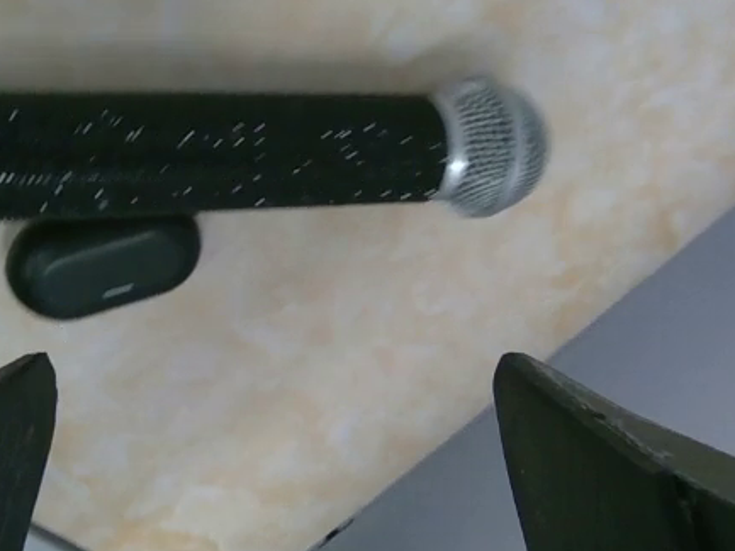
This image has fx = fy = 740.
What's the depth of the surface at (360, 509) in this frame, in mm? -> 408 mm
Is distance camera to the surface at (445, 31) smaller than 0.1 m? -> Nope
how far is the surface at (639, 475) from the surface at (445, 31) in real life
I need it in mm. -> 218 mm
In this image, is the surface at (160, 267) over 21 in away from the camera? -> Nope
